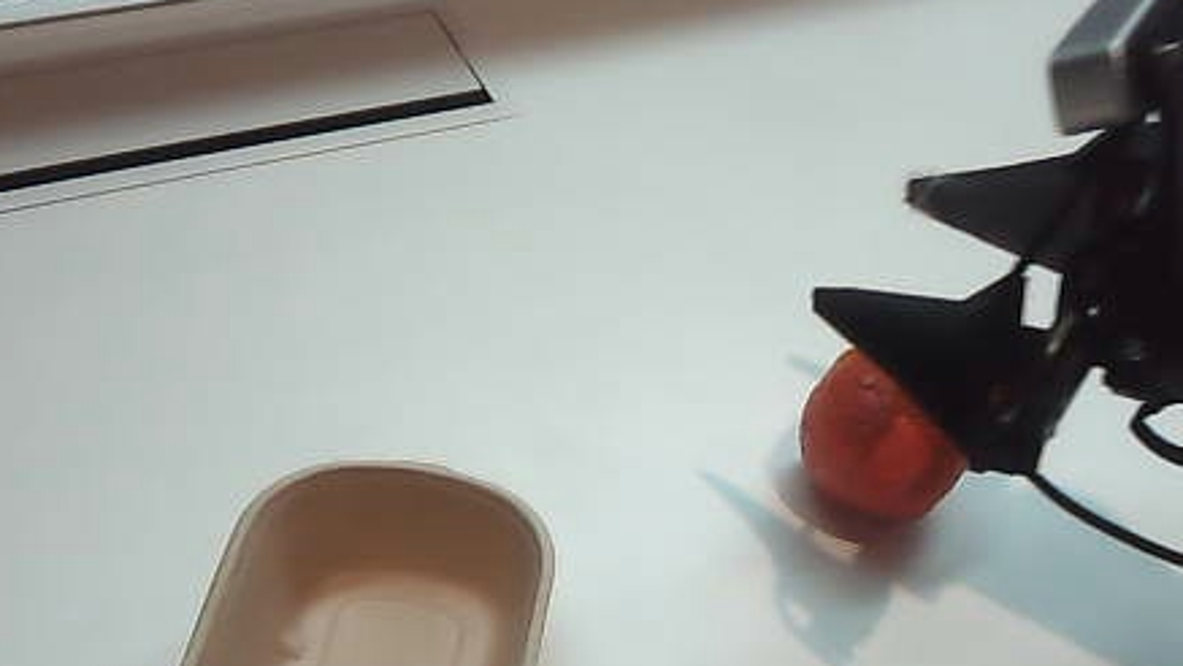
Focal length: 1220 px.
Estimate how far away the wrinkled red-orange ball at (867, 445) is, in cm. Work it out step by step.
Physical size ≈ 6.8 cm
Edges: (812, 390), (929, 507)
Apparent size = √((929 − 812)² + (507 − 390)²) = 165 px
Distance = focal length × physical size ÷ apparent size = 1220 × 6.8 ÷ 165 = 50.3 cm
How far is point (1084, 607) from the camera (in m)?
0.526
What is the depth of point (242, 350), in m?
0.564
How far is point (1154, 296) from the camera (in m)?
0.385
